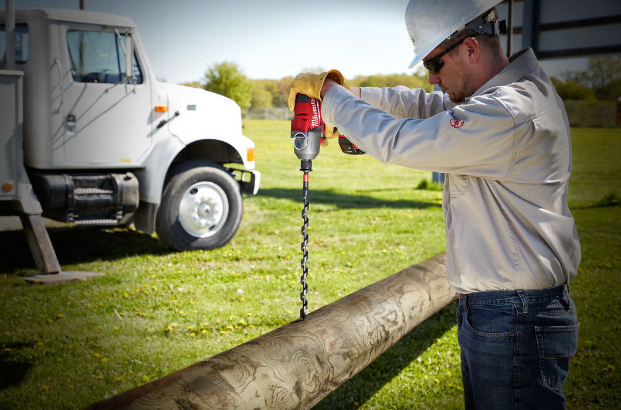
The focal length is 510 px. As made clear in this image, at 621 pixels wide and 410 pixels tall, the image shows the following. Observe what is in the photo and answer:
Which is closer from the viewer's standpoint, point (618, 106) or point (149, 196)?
point (149, 196)

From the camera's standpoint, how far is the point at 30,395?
3.12 meters

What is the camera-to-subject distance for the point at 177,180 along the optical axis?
241 inches

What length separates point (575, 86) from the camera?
12336mm

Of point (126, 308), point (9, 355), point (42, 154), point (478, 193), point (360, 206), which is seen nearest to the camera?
point (478, 193)

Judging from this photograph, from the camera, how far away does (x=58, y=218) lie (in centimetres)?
588

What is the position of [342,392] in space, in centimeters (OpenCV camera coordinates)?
(20, 120, 328)

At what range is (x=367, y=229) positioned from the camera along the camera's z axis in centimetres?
791

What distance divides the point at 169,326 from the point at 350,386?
1641 millimetres

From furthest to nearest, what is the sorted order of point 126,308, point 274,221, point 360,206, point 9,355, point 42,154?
1. point 360,206
2. point 274,221
3. point 42,154
4. point 126,308
5. point 9,355

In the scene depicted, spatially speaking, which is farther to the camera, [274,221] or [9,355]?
[274,221]

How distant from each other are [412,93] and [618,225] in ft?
26.5

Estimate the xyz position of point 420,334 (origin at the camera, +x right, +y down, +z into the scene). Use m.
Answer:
(0.89, 1.05, 4.16)

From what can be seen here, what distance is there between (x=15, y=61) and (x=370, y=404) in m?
5.15

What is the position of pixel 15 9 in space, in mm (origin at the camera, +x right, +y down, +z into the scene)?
(-3243, -2157, 5648)

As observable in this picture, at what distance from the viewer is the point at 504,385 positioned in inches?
63.2

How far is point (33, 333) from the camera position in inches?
156

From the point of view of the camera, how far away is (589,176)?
13664mm

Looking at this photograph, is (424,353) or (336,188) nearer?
(424,353)

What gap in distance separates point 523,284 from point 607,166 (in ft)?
45.0

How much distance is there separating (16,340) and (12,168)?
2117mm

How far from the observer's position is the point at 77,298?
4.77 meters

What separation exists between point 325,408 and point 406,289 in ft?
2.99
